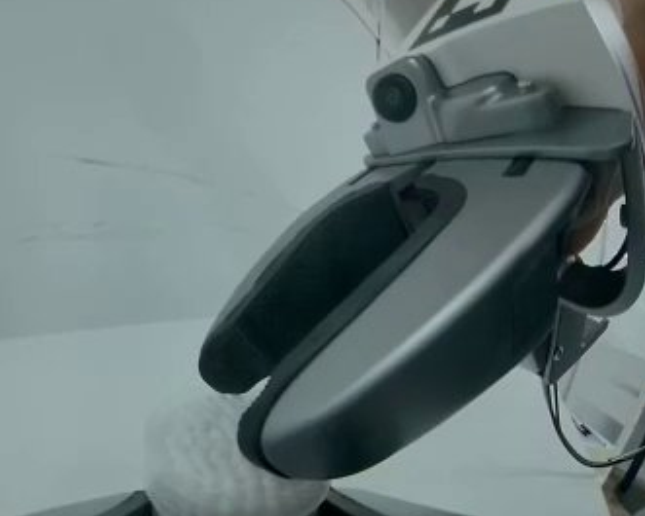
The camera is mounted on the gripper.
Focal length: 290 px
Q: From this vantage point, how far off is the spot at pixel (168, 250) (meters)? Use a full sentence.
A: From the lens, the spot at pixel (168, 250) is about 0.647 m away.
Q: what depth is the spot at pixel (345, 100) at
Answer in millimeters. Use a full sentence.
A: The z-distance from the camera to the spot at pixel (345, 100) is 1291 mm.
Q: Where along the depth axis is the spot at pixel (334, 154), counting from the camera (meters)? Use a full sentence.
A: In this image, the depth of the spot at pixel (334, 154) is roughly 1.229 m.
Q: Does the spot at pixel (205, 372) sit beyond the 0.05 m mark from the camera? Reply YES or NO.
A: YES
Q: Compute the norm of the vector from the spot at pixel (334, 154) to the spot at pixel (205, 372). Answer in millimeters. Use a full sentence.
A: Measured point to point, the spot at pixel (334, 154) and the spot at pixel (205, 372) are 1224 mm apart.
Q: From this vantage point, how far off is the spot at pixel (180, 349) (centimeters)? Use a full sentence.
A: The z-distance from the camera to the spot at pixel (180, 349) is 33.2 cm.
